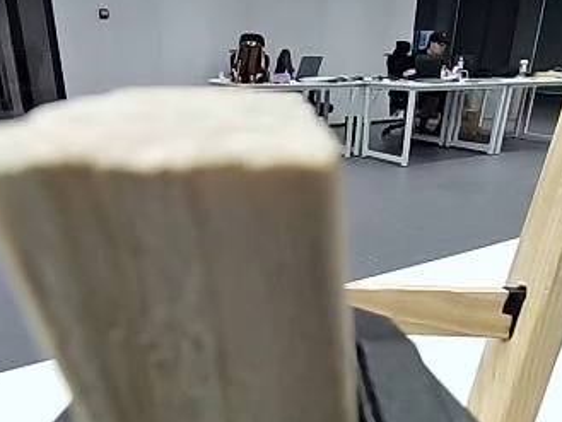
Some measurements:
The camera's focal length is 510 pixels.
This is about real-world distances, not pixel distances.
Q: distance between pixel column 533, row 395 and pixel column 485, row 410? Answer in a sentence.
It's about 2.1 cm.
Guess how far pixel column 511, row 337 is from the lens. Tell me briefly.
19.8 cm.
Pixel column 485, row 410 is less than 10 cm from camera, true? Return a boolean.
False
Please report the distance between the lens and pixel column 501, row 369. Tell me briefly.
About 20.4 cm.
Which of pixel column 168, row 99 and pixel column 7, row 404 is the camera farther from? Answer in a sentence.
That would be pixel column 7, row 404.
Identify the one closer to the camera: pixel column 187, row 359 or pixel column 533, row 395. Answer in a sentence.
Pixel column 187, row 359 is closer.
